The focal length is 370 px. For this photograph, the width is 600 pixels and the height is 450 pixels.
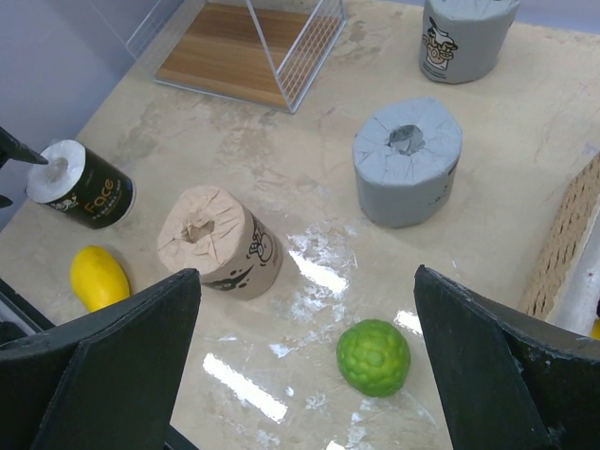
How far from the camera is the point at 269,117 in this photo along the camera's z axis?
584 mm

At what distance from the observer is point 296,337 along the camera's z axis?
0.44 meters

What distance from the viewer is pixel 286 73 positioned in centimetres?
59.4

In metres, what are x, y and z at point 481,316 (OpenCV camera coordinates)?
(0.044, 0.023, 0.090)

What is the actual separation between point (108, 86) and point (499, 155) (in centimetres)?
71.2

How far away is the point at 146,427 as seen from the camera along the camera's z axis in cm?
10.2

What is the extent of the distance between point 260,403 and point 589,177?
41.6cm

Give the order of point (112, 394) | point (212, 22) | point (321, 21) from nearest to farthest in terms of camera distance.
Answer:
point (112, 394), point (321, 21), point (212, 22)

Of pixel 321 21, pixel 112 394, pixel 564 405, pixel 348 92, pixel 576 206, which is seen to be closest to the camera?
pixel 564 405

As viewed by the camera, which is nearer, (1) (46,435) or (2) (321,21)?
(1) (46,435)

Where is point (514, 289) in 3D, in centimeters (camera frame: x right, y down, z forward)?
(23.3, 7.0, 39.6)

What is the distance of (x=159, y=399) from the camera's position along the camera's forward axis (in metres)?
0.11

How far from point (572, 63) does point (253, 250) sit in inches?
18.93

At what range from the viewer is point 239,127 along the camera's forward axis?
593mm

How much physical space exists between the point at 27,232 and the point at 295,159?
0.47 metres

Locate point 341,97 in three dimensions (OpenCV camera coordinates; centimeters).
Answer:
(6.3, -19.2, 56.1)

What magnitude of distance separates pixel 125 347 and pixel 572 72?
600 millimetres

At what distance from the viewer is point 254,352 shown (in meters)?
0.45

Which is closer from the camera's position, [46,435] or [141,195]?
[46,435]

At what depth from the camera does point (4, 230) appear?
647 millimetres

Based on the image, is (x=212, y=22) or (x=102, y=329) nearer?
(x=102, y=329)

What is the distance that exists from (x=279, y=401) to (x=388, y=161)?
0.29 m

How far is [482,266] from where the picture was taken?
16.30 inches
